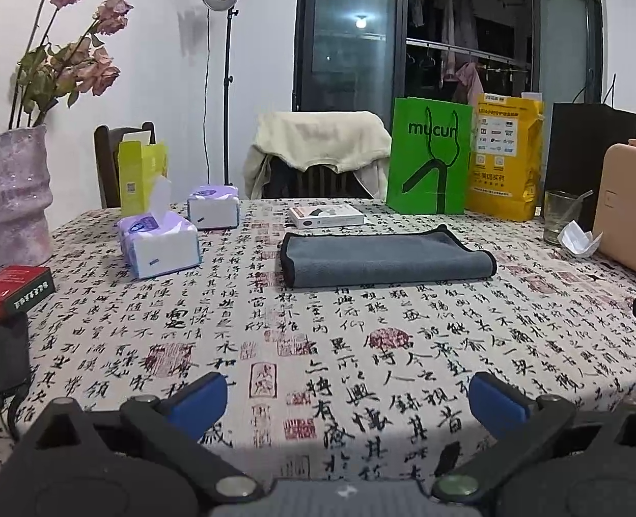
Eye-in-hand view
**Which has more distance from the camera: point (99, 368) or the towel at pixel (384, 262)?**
towel at pixel (384, 262)

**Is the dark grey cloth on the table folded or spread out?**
Folded

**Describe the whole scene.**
A table covered with a cloth printed with Chinese calligraphy and red seal marks stands in a room with white walls. On it are tissue packs, a dark grey cloth, a small flat box, bags and a vase of pink flowers. Behind it are chairs, a stand and a window or glass door with clothes hanging beyond it.

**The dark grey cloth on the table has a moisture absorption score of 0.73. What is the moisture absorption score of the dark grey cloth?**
The dark grey cloth's moisture absorption score is 0.73.

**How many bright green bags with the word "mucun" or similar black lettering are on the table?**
There is one bright green bag with black lettering.

